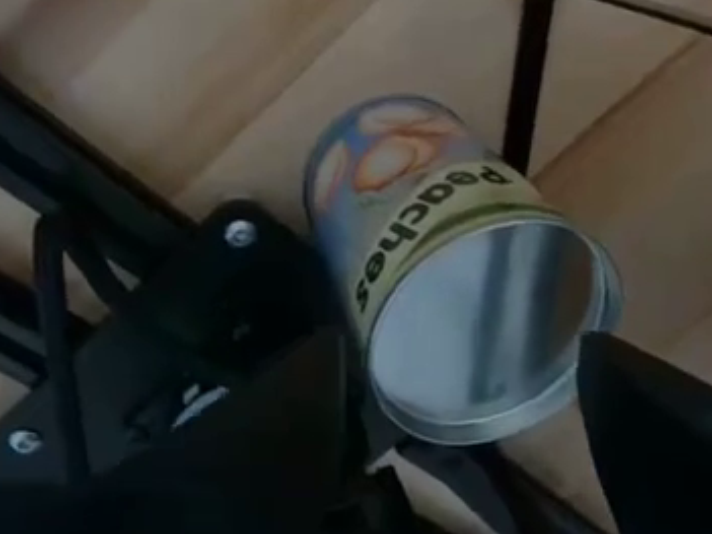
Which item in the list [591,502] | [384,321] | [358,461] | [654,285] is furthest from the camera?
[591,502]

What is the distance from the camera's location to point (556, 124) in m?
0.250

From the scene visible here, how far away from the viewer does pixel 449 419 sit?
178 millimetres

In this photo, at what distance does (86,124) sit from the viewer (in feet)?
0.703

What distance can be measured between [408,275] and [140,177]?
117mm

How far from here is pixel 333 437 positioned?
93mm

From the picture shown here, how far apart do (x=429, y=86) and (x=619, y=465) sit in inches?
6.71

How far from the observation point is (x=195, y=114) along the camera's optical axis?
8.65 inches

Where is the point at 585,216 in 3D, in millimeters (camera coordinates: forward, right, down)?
(276, 99, -22)

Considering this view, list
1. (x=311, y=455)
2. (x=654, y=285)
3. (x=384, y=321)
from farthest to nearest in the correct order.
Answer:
(x=654, y=285) → (x=384, y=321) → (x=311, y=455)

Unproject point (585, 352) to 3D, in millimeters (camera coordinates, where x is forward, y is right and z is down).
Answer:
(102, 37, 14)

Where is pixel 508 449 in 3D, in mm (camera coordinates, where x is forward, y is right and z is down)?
(345, 81, 97)

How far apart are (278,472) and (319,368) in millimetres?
22

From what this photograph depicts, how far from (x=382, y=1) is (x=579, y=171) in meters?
0.109

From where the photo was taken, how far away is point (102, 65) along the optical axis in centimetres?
20.6

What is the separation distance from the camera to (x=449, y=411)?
0.179m

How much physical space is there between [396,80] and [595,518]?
1.004ft

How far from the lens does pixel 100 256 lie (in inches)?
8.37

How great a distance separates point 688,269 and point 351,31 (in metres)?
0.203

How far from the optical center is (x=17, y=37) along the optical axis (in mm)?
198

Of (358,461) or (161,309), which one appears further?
(161,309)
